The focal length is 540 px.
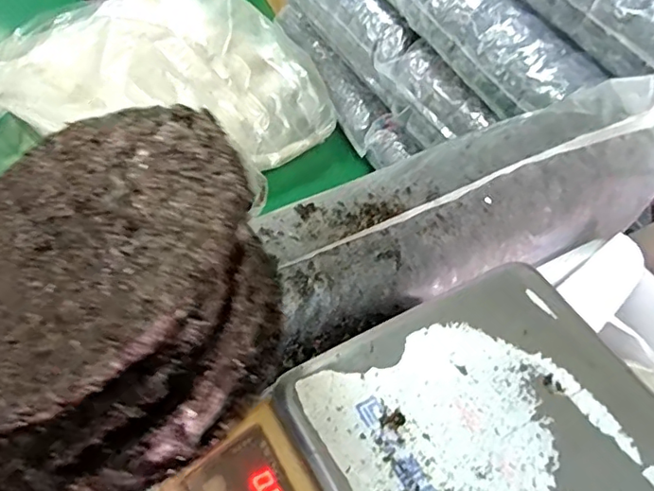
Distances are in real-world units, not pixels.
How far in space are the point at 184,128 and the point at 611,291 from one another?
1.954 ft

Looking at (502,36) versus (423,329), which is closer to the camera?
(423,329)

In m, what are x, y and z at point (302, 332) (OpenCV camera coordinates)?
(-0.025, 0.084, 0.521)

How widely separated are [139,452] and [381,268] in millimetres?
379

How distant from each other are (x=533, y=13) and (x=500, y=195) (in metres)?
0.67

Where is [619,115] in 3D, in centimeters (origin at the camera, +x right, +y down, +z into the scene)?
(37.8, -17.0, 76.0)

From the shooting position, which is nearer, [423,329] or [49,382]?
[49,382]

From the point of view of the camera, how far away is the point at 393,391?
0.37m

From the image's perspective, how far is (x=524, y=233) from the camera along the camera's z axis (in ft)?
2.14

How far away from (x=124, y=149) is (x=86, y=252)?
0.254 ft

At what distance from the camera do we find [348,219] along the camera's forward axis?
57.9 centimetres

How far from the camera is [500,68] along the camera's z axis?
3.637 feet

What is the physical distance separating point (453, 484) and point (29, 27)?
209.0 cm

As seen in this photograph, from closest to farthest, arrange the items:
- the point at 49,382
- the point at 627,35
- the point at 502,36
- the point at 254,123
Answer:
the point at 49,382, the point at 627,35, the point at 502,36, the point at 254,123

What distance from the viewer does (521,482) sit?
34.7cm

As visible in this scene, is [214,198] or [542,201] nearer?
[214,198]

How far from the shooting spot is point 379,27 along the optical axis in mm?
1410

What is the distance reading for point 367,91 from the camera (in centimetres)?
168.2

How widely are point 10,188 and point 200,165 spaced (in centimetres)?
14.0

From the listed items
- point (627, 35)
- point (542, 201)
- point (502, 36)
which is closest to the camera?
point (542, 201)

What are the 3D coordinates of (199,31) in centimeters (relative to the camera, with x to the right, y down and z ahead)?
(-43.1, -71.8, 176.1)

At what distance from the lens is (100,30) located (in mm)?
1573

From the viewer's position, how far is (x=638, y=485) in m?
0.36
